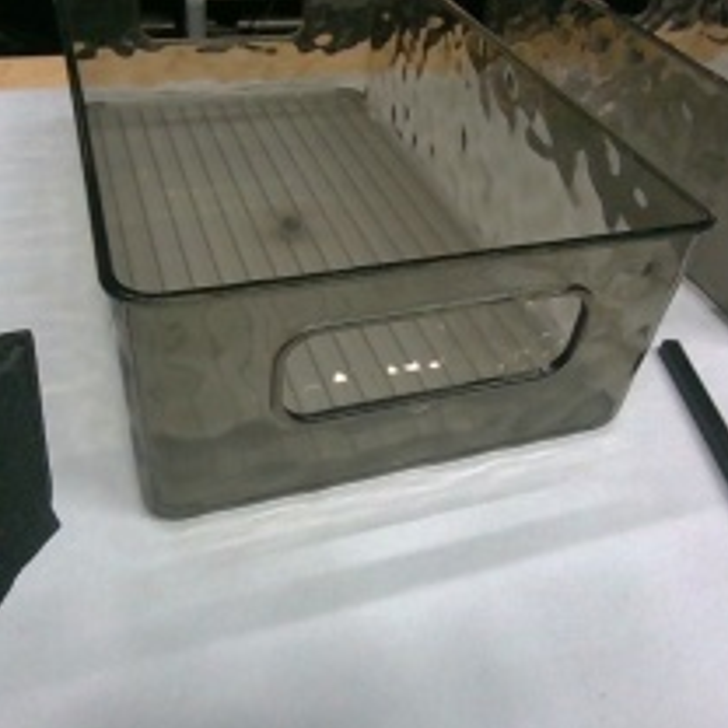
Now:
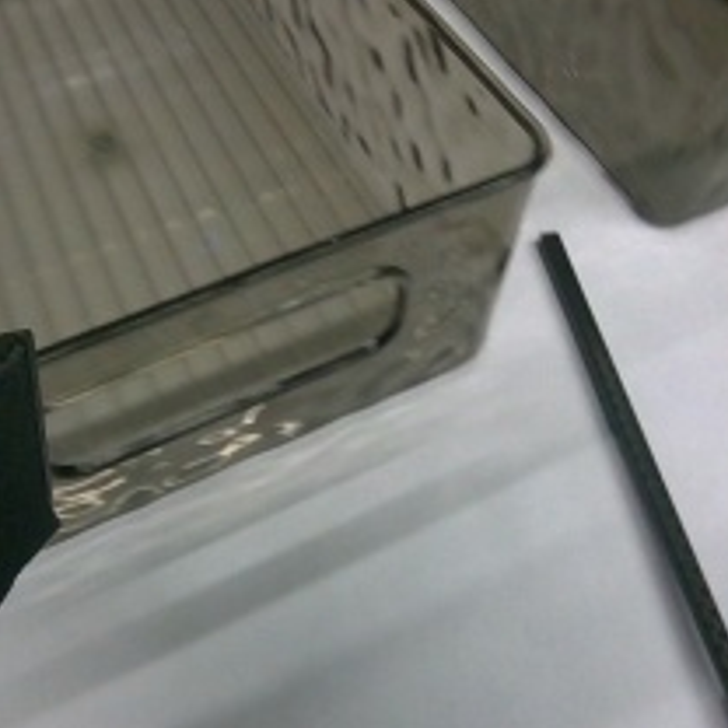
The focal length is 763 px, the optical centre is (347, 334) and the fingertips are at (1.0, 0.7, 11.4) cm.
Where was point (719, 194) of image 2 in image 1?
out of view
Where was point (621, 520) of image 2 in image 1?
out of view
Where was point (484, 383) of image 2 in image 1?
[619, 444]
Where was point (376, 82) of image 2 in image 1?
[538, 199]
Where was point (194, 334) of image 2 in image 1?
[404, 303]
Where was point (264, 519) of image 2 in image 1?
[424, 518]
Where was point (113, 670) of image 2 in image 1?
[286, 616]
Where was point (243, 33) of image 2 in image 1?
[406, 169]
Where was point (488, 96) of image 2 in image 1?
[658, 185]
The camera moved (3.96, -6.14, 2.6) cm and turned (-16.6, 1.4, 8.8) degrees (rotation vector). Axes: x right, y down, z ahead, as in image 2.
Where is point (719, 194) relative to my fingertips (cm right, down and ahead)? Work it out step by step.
In image 1: out of view, so can't triangulate
Depth ≈ 23.8 cm
Right of the camera = (x − centre x) × depth / focal length = (719 − 347) × 23.8 / 763 = 11.6 cm
Down from the camera = (y − centre y) × depth / focal length = (194 − 334) × 23.8 / 763 = -4.4 cm
From the fingertips = (right, down, depth) − fingertips = (11.6, -4.4, 23.8) − (1.0, 0.7, 11.4) = (10.6, -5.1, 12.4) cm
Between the fingers? no
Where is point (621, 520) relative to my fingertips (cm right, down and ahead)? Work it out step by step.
In image 1: out of view, so can't triangulate
Depth ≈ 19.2 cm
Right of the camera = (x − centre x) × depth / focal length = (621 − 347) × 19.2 / 763 = 6.9 cm
Down from the camera = (y − centre y) × depth / focal length = (520 − 334) × 19.2 / 763 = 4.7 cm
From the fingertips = (right, down, depth) − fingertips = (6.9, 4.7, 19.2) − (1.0, 0.7, 11.4) = (5.9, 4.0, 7.8) cm
Between the fingers? no
